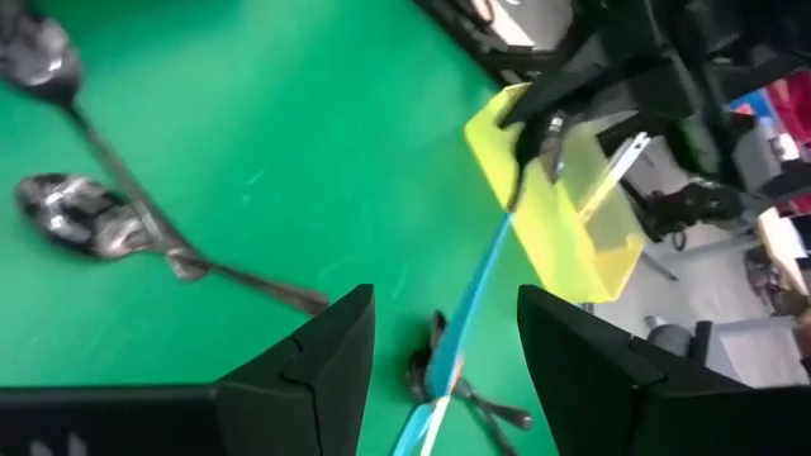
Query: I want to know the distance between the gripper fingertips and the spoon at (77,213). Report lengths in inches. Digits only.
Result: 7.5
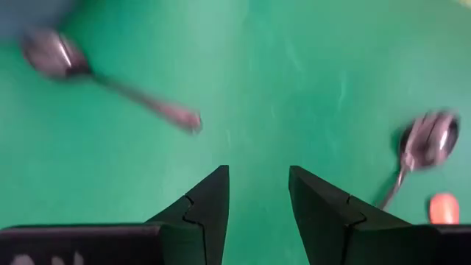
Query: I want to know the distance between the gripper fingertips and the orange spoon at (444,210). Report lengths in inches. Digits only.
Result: 7.0
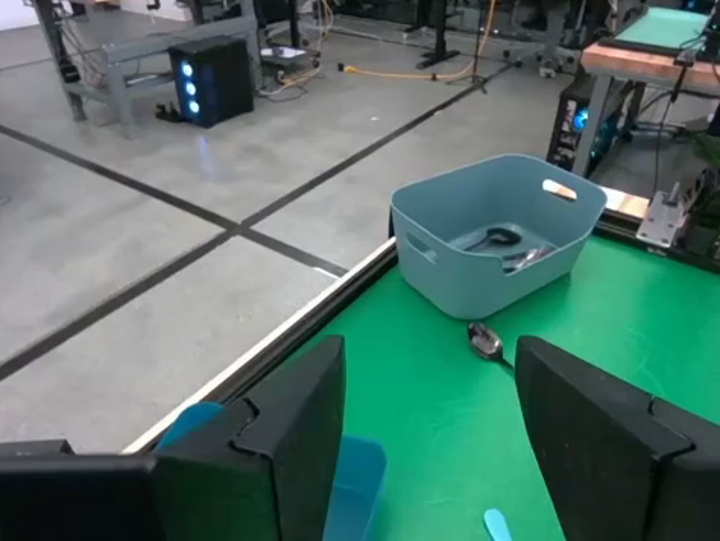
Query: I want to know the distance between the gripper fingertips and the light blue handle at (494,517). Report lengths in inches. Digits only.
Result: 14.7
